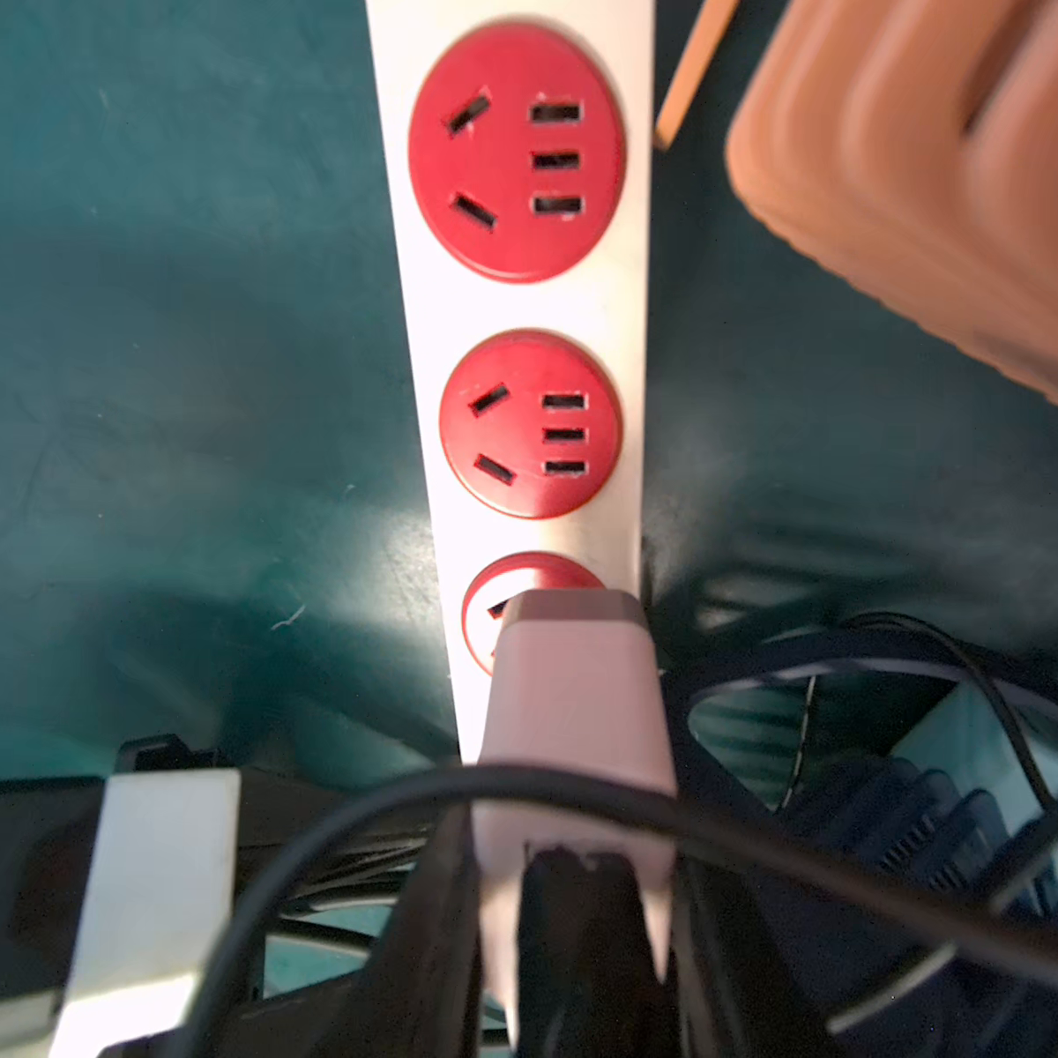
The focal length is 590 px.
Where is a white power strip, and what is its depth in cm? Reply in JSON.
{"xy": [464, 306], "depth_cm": 10.6}
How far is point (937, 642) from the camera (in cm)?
15.2
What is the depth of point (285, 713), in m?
0.193
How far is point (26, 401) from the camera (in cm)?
15.8
